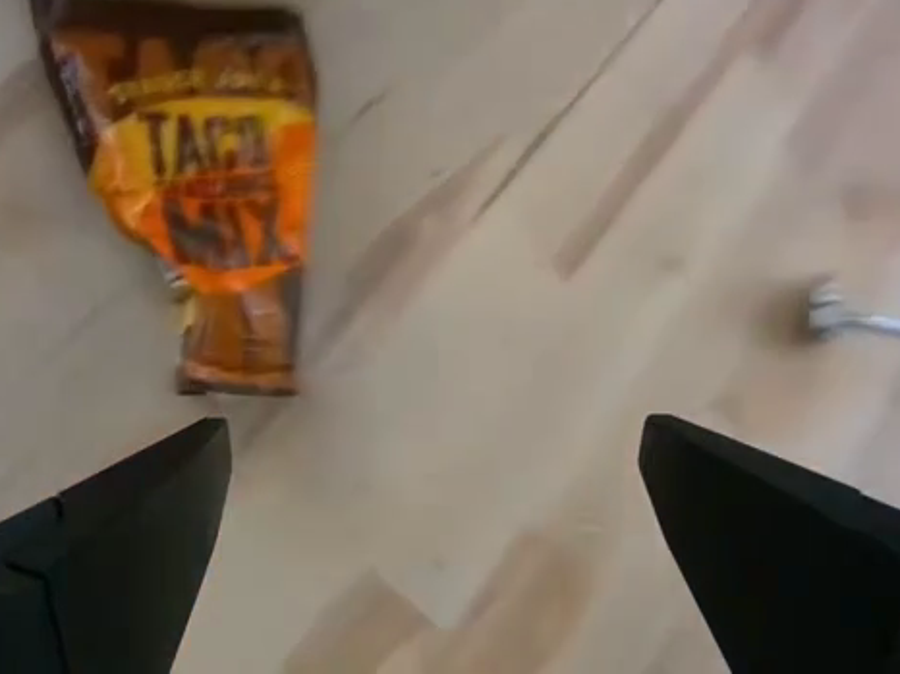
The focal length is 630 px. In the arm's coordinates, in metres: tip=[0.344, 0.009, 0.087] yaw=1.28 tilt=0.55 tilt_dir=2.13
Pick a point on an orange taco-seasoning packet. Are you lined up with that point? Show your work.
Orange taco-seasoning packet: pixel (180, 78)
Spot straight below the gripper: (298, 408)
Gap right in the picture ≈ -0.039 m
Gap up in the picture ≈ 0.094 m
Picture right, in the arm's axes = (cos(yaw), sin(yaw)) = (cos(1.28), sin(1.28)) = (0.287, 0.958)
Picture up, in the arm's axes = (-sin(yaw), cos(yaw)) = (-0.958, 0.287)
Move = gap right · picture right + gap up · picture up = -0.039 · (0.287, 0.958) + 0.094 · (-0.958, 0.287) = (-0.101, -0.010) m
New position = tip + move = (0.344, 0.009) + (-0.101, -0.010) = (0.243, -0.001) m
Length of the move = √((-0.101)² + (-0.010)²) = 0.101 m
Lined up (within 0.02 m)? 0.101 ≥ 0.02, so no
